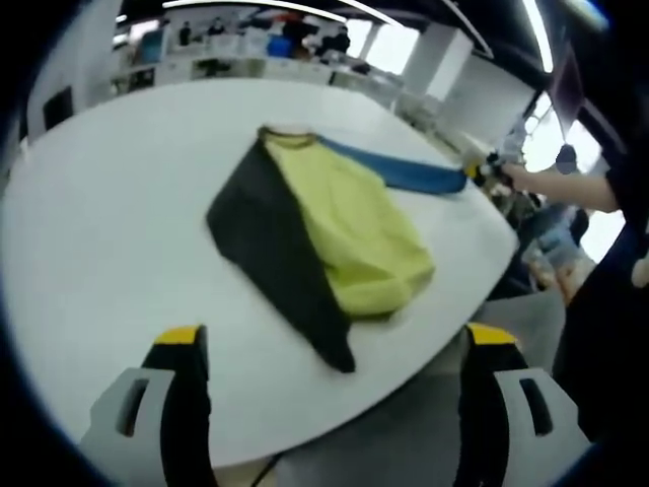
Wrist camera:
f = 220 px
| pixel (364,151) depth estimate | 52 cm |
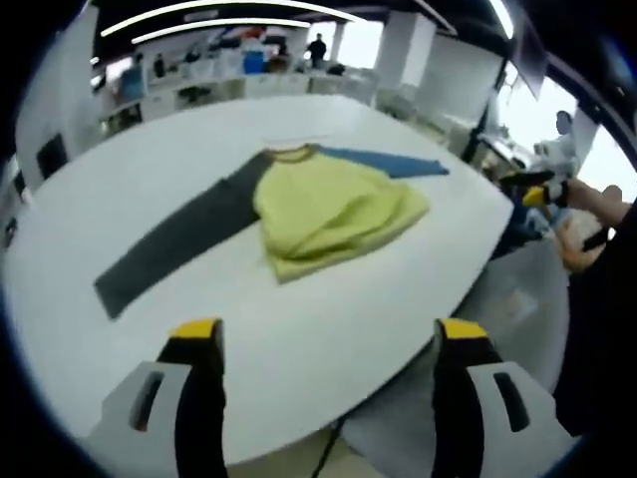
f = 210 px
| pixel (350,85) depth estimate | 221 cm |
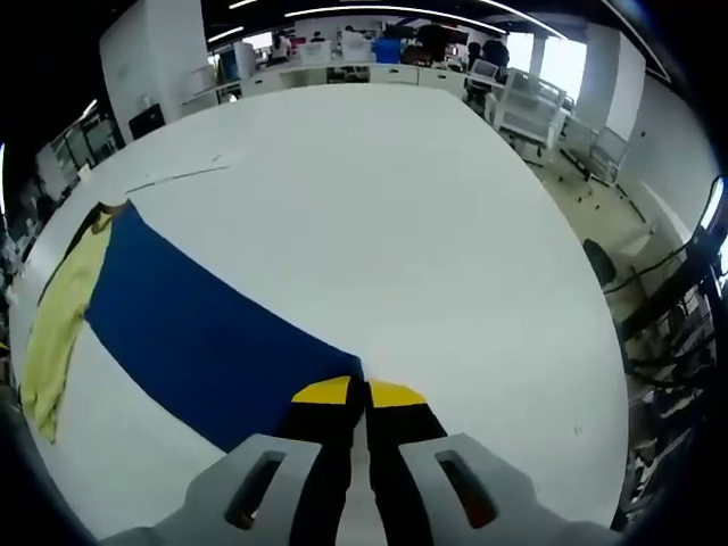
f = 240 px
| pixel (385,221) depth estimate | 19 cm |
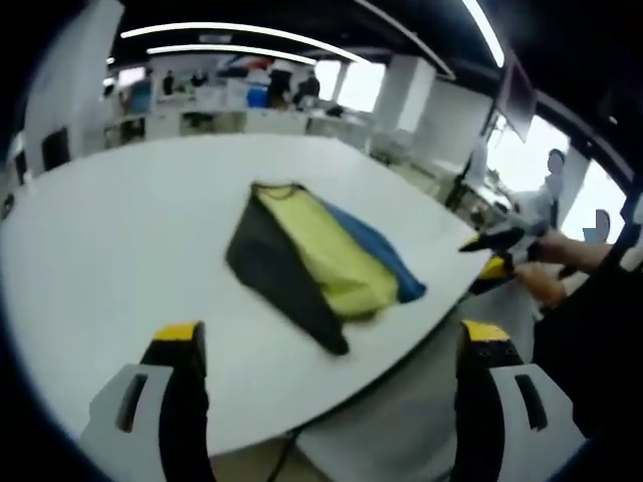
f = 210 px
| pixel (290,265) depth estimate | 35 cm |
